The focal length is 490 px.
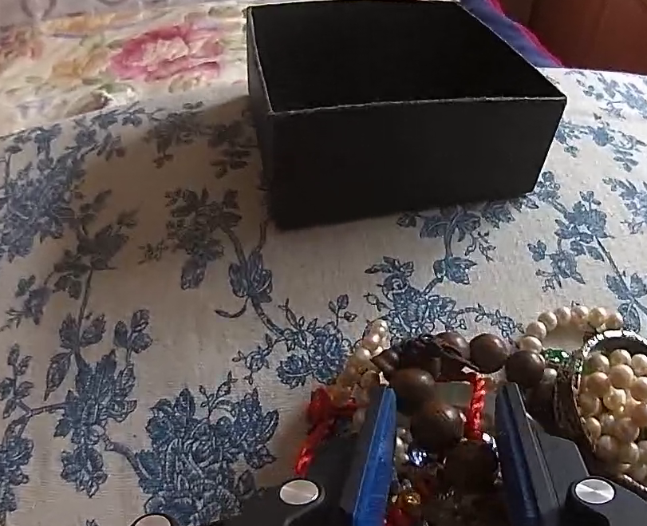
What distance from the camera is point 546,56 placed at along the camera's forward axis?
1.02m

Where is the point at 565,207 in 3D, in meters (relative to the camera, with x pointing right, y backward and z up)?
(0.118, -0.220, 0.028)

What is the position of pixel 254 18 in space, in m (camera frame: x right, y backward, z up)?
(-0.044, -0.245, 0.132)

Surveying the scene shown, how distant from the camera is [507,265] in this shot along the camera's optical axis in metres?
0.20

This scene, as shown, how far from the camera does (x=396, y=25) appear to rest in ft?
0.88

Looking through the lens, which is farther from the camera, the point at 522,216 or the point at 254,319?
the point at 522,216

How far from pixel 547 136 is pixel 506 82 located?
44 mm

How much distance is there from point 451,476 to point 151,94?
0.91 metres

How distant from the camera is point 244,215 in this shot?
21.5 cm

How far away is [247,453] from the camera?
143 millimetres

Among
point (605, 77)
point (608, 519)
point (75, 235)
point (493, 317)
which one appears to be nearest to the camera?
point (608, 519)

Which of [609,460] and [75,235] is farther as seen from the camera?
[75,235]

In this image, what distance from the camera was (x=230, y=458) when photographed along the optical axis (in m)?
0.14

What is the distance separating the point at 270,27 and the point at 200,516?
0.24 meters

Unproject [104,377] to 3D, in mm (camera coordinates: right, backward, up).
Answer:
(-81, -161, -39)

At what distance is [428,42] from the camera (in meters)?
0.28

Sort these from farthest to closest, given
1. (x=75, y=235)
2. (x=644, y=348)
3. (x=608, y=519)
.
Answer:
1. (x=75, y=235)
2. (x=644, y=348)
3. (x=608, y=519)

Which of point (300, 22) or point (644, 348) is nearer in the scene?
point (644, 348)

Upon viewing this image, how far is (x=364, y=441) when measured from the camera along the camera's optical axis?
8.9cm

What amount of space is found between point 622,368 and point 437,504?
0.241 feet

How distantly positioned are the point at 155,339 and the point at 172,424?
3.5 centimetres

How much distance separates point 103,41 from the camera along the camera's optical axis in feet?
3.42

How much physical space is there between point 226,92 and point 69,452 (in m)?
0.22
